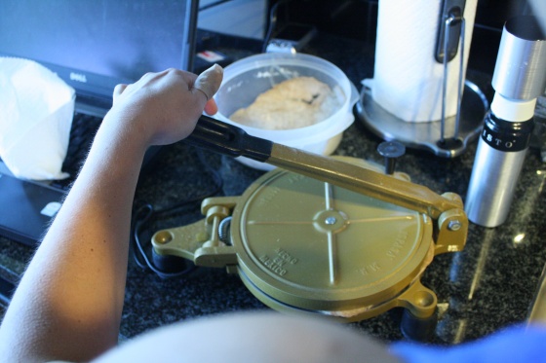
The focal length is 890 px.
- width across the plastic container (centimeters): 15.9
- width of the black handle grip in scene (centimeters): 2.7
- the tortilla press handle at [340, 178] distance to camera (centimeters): 78.4
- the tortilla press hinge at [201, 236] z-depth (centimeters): 83.4
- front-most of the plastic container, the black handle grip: black handle grip
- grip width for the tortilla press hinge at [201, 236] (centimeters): 5.6
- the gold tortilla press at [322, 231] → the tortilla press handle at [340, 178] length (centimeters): 5.5
